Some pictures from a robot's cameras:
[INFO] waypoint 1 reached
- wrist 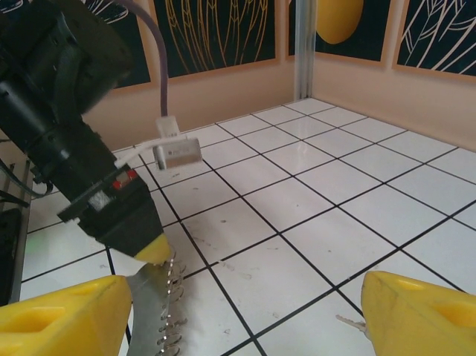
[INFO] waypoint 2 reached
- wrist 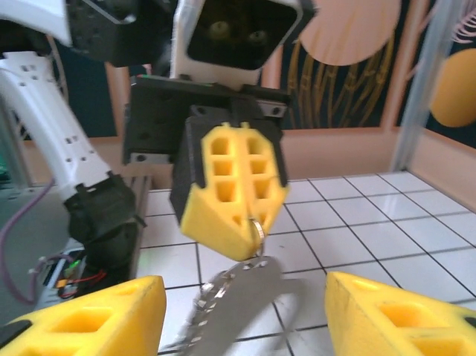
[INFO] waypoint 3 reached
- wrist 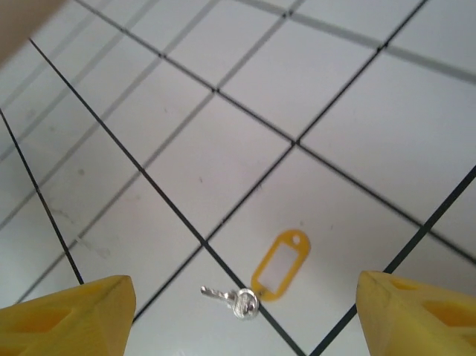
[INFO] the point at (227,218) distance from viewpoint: 216 millimeters
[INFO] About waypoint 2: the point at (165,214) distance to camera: 611 millimeters
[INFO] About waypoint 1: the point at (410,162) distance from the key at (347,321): 338 millimeters
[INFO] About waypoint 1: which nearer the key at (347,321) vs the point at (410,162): the key at (347,321)
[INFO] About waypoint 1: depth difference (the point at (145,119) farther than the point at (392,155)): 180 millimeters
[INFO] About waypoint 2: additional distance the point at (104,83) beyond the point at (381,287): 560 millimeters
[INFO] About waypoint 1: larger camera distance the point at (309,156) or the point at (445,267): the point at (309,156)
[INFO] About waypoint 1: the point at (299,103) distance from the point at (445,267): 576 millimeters
